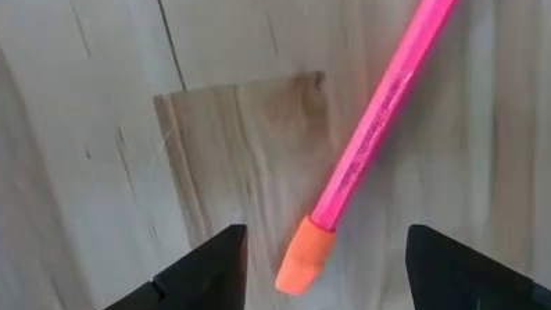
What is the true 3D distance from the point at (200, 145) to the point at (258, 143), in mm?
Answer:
16 mm
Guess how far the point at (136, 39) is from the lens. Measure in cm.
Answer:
11.5 cm
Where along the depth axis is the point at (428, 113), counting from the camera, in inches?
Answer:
4.9 in
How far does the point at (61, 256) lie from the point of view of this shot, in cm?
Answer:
13.5 cm
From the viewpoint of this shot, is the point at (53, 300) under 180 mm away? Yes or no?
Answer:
yes
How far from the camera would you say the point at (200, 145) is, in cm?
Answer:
12.5 cm
